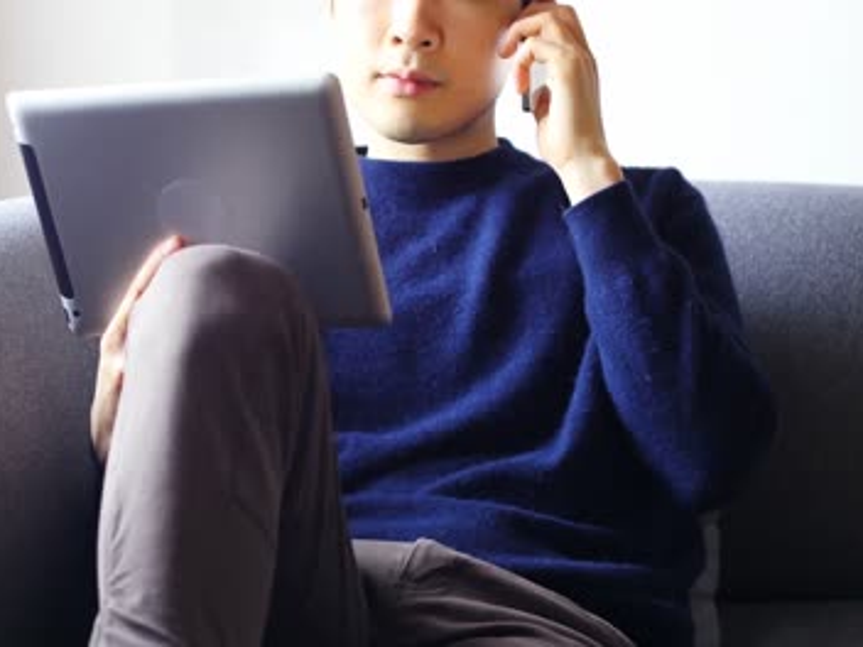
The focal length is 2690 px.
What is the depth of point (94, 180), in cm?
188.4
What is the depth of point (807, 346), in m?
2.256
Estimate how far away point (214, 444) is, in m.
1.633
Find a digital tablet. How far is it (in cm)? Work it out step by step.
Pixel: (199, 187)
Endpoints: (23, 158), (366, 207)
Apparent size = √((366 − 23)² + (207 − 158)²) = 346 px
True size ≈ 24.0 cm
Depth = focal length × true size / apparent size = 2690 × 24.0 / 346 = 186.6 cm
